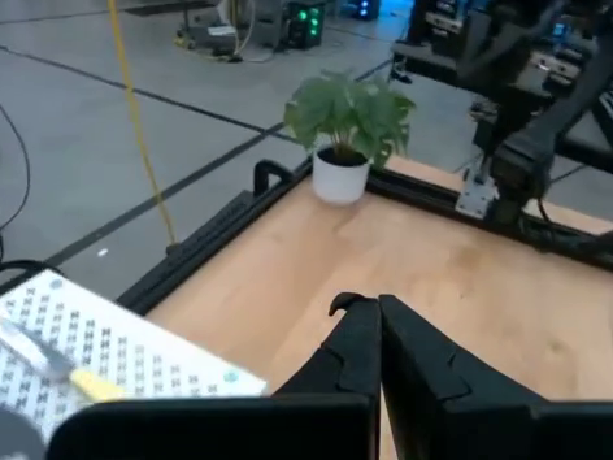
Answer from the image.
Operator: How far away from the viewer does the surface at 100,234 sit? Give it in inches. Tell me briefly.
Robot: In this image, the depth of the surface at 100,234 is roughly 77.5 inches.
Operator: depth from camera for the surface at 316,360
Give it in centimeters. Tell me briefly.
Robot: The camera is separated from the surface at 316,360 by 7.0 centimeters.
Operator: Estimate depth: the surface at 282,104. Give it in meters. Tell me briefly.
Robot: The surface at 282,104 has a depth from the camera of 3.471 meters.
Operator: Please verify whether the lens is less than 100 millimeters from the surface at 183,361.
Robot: no
